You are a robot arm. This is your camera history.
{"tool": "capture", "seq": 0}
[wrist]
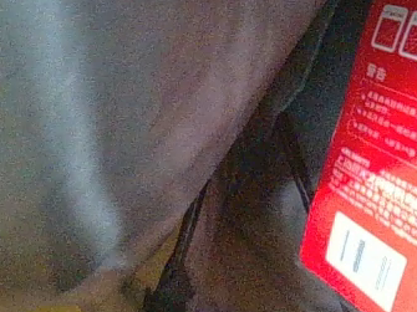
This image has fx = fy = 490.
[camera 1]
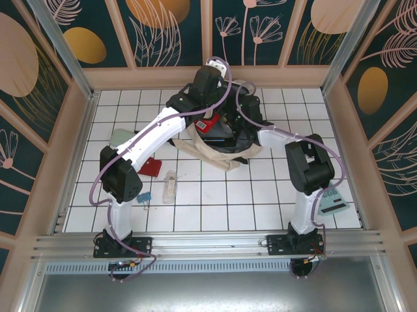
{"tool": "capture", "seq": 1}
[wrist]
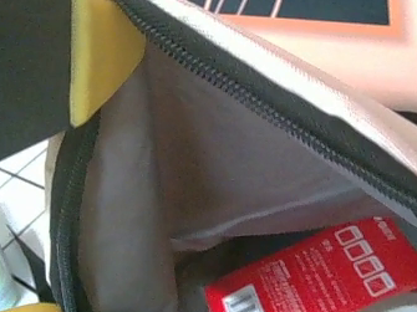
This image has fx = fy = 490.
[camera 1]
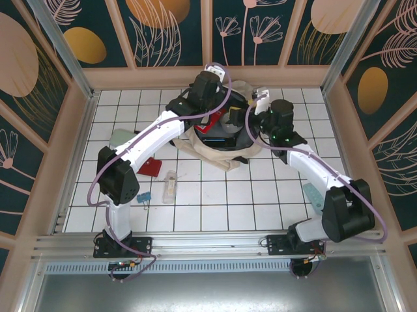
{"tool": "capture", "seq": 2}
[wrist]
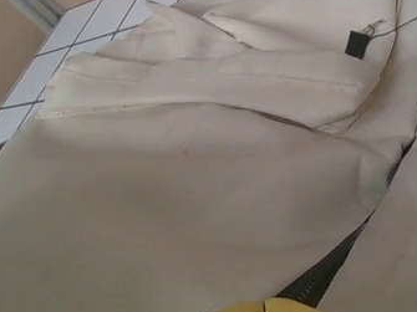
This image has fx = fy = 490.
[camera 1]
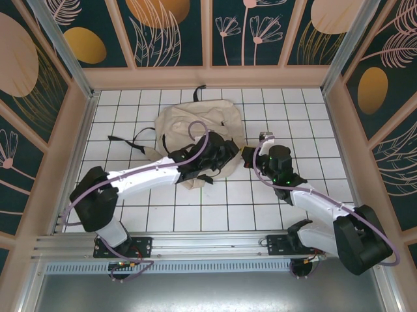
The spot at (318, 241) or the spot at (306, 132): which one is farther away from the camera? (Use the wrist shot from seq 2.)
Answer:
The spot at (306, 132)
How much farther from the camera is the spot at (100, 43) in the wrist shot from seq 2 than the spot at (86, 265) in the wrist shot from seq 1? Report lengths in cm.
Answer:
44.1 cm
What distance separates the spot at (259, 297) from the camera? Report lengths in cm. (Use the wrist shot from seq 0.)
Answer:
26.5 cm
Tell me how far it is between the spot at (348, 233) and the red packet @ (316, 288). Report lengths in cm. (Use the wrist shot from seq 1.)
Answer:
5.7 cm
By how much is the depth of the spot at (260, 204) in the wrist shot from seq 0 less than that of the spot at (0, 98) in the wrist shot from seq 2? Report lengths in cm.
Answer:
46.0 cm
